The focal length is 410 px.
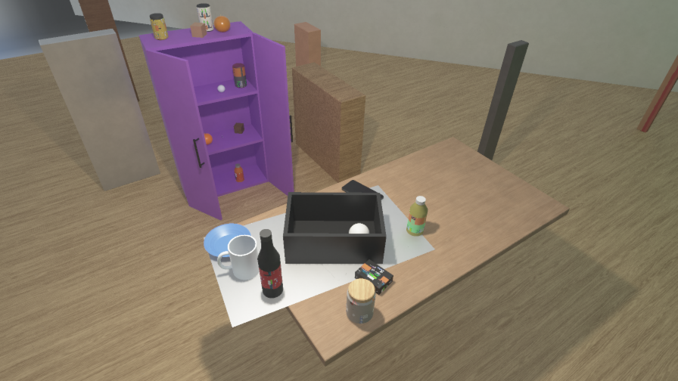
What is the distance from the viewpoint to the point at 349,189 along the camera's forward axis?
153.3 cm

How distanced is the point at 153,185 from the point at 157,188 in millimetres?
46

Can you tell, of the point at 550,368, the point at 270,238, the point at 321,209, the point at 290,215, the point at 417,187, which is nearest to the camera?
the point at 270,238

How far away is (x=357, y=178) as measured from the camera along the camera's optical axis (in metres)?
1.60

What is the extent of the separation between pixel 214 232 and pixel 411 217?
639 mm

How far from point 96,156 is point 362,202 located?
188.7 cm

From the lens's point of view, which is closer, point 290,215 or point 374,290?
point 374,290

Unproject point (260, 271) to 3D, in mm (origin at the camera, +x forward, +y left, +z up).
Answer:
(1102, 210, -218)

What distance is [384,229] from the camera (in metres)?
1.22

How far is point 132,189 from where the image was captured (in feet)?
8.59

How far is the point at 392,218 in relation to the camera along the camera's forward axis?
1429 mm

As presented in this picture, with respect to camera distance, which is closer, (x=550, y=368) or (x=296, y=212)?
(x=296, y=212)

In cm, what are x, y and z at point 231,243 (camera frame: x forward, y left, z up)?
(119.2, 31.1, -15.5)

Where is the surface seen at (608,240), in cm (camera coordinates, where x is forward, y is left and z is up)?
(235.6, -154.3, -28.9)

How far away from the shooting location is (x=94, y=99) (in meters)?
2.27

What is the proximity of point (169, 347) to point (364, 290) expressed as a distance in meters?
1.17

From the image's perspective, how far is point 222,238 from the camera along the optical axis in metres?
1.33

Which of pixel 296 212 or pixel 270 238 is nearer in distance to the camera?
pixel 270 238

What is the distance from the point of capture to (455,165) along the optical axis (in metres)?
1.68

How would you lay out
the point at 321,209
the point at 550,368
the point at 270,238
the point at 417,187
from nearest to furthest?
1. the point at 270,238
2. the point at 321,209
3. the point at 417,187
4. the point at 550,368

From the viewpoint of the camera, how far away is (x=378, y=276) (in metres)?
1.19

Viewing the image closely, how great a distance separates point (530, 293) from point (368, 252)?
124.4 centimetres

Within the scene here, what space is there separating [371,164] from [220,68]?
1177mm
